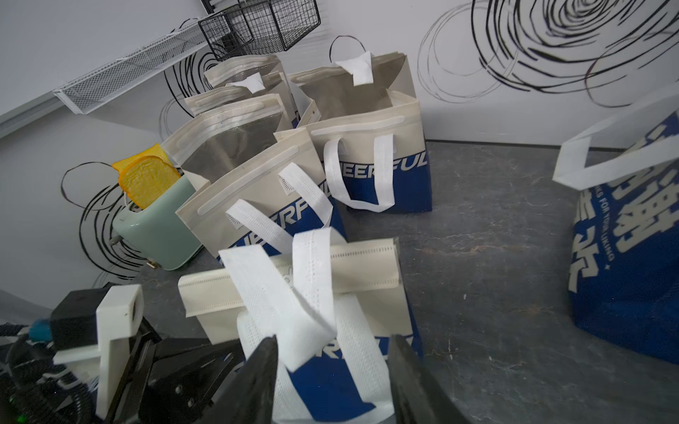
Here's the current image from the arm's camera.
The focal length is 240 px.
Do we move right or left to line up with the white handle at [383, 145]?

Right.

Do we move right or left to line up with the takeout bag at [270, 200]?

Left.

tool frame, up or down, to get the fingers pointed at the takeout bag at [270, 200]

Down.

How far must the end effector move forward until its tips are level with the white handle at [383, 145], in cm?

26.1 centimetres.

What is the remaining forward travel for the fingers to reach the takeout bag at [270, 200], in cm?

25.2 centimetres.

